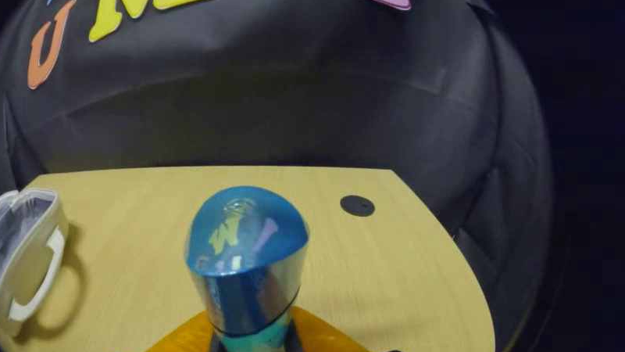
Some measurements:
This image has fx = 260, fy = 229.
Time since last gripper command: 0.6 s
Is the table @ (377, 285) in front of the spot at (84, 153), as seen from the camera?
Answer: yes
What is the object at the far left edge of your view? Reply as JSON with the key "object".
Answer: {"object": "white container with a handle, partly out of view"}
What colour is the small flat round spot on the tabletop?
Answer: The round spot is black.
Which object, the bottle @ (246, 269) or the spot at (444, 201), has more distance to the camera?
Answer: spot at (444, 201)
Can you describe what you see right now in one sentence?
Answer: A shiny object with a rounded blue top is close to my camera above a light wood-grain table, with a white container at the left and colourful letters on a dark covering behind.
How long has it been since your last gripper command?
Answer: 0.6 seconds
